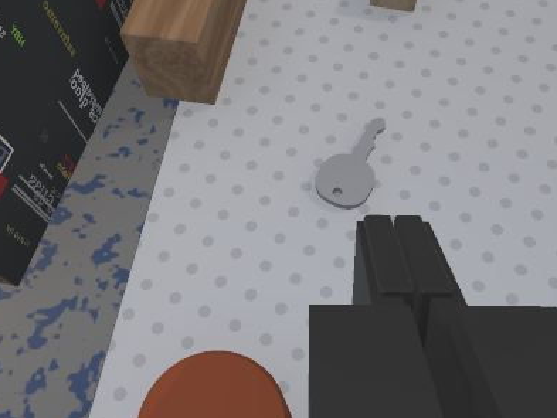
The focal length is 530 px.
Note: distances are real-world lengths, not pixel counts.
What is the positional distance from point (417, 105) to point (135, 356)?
6.22 inches

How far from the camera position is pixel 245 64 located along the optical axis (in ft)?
0.829

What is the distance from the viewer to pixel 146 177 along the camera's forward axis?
8.93 inches

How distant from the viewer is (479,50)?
24.9 cm

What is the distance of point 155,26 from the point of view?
0.212 meters

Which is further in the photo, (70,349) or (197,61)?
(197,61)

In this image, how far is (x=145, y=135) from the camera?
237mm

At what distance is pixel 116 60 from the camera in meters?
0.247

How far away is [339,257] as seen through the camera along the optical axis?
20.6cm

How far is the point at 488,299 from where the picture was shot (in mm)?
194

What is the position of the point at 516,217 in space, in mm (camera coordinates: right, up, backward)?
(96, -3, -209)

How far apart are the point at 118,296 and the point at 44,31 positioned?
10.0 cm

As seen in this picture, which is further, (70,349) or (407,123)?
(407,123)

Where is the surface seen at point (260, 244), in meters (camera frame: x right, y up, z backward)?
(-0.007, -0.014, -0.210)

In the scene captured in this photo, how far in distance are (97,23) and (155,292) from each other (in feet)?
0.377
